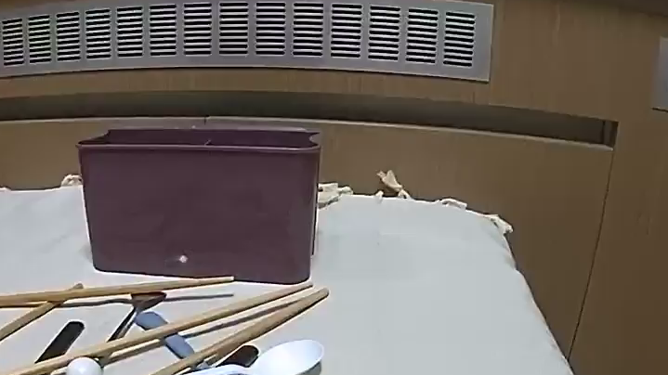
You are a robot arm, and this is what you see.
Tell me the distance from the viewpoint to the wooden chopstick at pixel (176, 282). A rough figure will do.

408 mm

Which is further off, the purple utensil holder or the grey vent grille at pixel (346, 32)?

the grey vent grille

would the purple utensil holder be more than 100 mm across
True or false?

true

